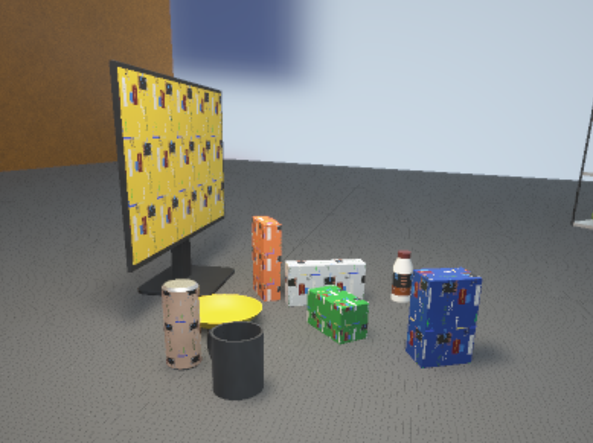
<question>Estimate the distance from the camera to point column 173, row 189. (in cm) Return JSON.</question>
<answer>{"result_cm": 105.6}</answer>
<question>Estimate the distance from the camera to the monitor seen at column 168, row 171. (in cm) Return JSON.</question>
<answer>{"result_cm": 103.2}</answer>
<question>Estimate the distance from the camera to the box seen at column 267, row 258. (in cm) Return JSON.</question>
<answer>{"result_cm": 102.9}</answer>
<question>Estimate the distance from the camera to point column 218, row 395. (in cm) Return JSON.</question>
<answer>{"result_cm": 66.2}</answer>
